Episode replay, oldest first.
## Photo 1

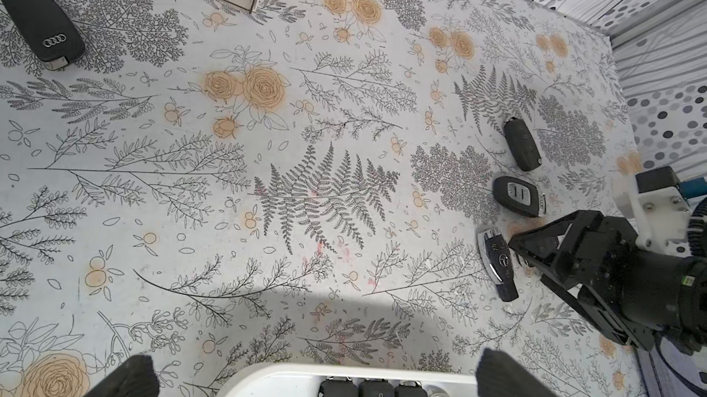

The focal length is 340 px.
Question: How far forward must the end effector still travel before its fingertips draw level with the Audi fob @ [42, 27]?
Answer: Around 20.8 cm

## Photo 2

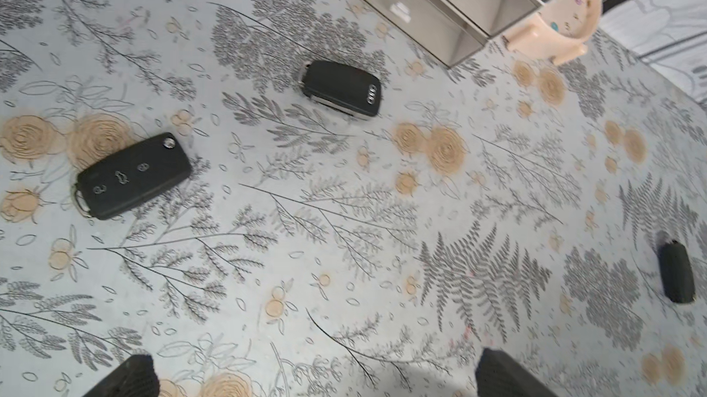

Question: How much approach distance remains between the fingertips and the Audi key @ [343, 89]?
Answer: Around 20.6 cm

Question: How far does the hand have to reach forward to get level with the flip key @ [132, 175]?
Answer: Around 12.6 cm

